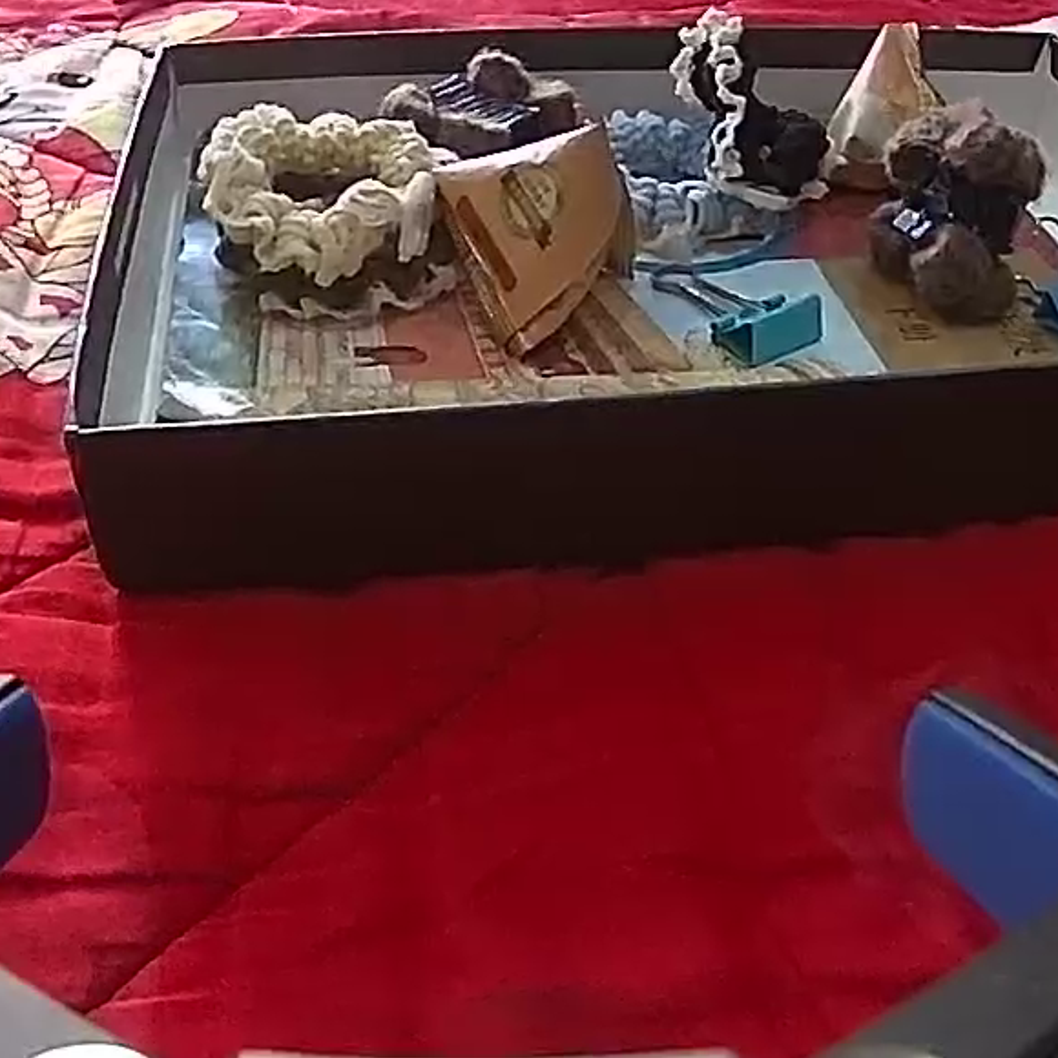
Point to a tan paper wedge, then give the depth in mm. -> (544, 228), 332 mm
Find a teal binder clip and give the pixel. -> (772, 323)
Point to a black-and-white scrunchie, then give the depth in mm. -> (728, 81), 366 mm
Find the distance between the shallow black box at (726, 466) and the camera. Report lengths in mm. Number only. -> 273
